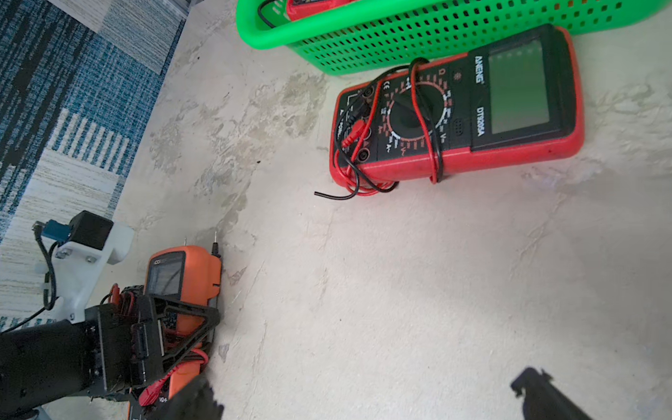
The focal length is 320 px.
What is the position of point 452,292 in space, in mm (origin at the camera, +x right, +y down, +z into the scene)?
(85, 56, 224)

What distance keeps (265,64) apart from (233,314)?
1.026 ft

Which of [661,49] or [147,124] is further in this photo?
[147,124]

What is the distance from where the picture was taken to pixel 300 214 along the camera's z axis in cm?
33.6

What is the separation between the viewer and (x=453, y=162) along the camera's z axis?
0.735 feet

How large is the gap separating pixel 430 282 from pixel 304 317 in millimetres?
123

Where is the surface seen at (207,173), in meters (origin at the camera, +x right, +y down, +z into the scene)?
(-0.176, -0.046, 0.462)

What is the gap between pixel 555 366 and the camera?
0.18 meters

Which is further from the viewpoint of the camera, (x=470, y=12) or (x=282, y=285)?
(x=282, y=285)

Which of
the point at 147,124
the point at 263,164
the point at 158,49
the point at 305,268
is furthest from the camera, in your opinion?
the point at 158,49

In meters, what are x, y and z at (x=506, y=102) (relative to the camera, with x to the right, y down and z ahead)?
(0.116, -0.068, 0.207)

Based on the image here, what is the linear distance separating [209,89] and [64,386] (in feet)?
1.34

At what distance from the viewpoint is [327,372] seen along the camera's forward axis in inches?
10.40

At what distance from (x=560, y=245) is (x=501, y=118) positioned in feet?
0.29

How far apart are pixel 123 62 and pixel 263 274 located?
0.56 m

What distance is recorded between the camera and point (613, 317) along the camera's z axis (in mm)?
168

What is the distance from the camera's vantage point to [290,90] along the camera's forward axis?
1.340 feet

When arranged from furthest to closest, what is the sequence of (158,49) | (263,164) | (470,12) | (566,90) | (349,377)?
(158,49) > (263,164) > (349,377) > (470,12) > (566,90)

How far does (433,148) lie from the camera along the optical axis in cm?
22.8

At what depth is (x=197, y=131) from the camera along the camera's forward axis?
513 millimetres

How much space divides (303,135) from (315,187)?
0.231 feet

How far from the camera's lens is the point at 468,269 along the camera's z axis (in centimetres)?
22.2

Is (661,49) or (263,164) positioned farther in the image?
(263,164)
